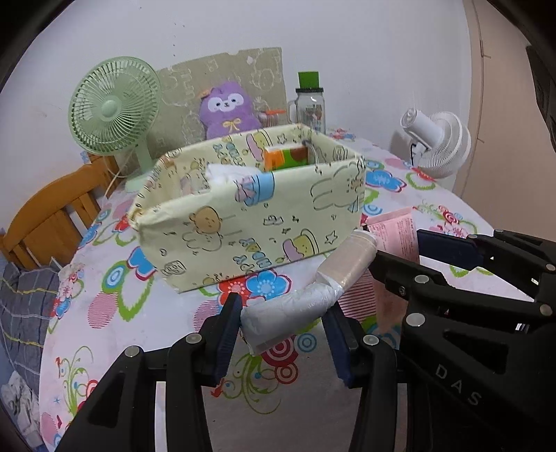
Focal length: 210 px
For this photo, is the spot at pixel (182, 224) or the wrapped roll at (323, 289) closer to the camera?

The wrapped roll at (323, 289).

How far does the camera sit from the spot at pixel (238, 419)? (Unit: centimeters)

11.0 cm from the camera.

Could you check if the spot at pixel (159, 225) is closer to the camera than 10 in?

yes

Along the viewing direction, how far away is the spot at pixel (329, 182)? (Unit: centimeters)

Somewhere near 15.5 cm.

